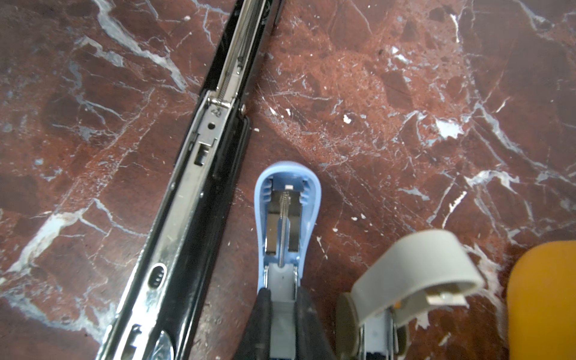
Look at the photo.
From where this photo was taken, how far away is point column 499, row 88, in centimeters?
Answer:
roughly 16.3 centimeters
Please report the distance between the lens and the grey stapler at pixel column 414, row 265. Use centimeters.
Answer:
roughly 6.5 centimeters
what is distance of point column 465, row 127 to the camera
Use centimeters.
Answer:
roughly 15.3 centimeters
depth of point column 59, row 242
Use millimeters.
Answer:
roughly 115 millimeters
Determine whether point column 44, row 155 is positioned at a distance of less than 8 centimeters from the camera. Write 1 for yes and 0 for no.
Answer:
0
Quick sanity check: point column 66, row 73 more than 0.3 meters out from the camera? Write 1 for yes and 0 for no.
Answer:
0
